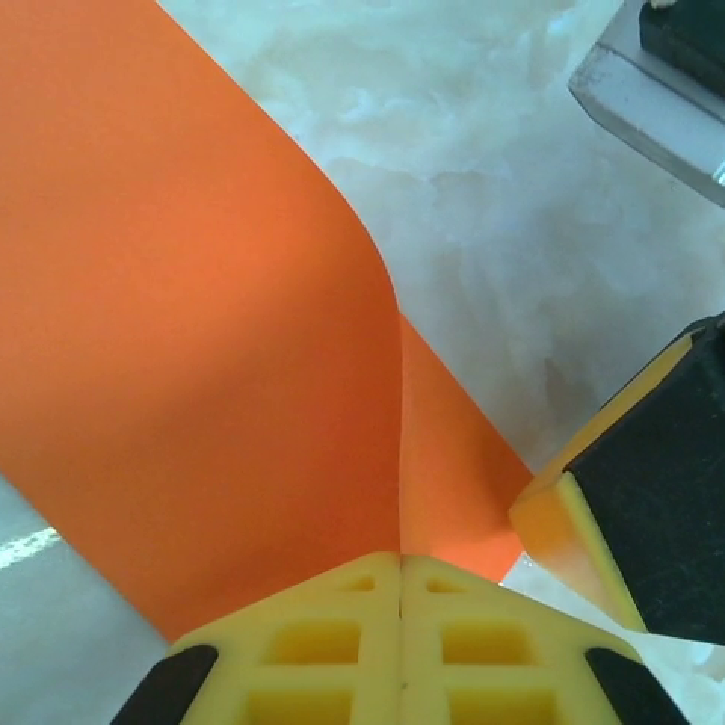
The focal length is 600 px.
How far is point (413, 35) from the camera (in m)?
0.18
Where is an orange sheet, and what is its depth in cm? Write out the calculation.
Location: (169, 346)
Opposite edges: (12, 483), (326, 181)
Apparent size = sqrt((326 - 12)**2 + (483 - 181)**2) = 436 px
Physical size ~ 10.3 cm
Depth = focal length * physical size / apparent size = 600 * 10.3 / 436 = 14.2 cm
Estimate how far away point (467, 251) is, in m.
0.17
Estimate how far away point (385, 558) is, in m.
0.09
